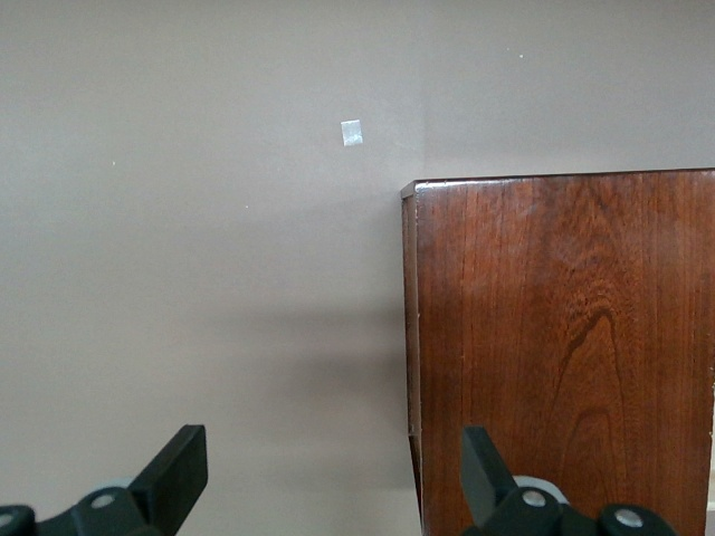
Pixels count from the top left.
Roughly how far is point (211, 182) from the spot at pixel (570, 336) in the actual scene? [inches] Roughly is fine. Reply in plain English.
My estimate is 18 inches.
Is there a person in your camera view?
No, there is nobody in view.
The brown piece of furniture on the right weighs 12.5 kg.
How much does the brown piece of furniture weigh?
The brown piece of furniture weighs 12.5 kg.
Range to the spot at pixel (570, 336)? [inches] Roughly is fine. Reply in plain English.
14 inches, roughly.
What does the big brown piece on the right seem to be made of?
Wood or wood veneer
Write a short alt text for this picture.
Gripper fingers facing brown furniture and a plain wall
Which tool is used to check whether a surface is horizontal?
A spirit level
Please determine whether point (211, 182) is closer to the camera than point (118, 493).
no
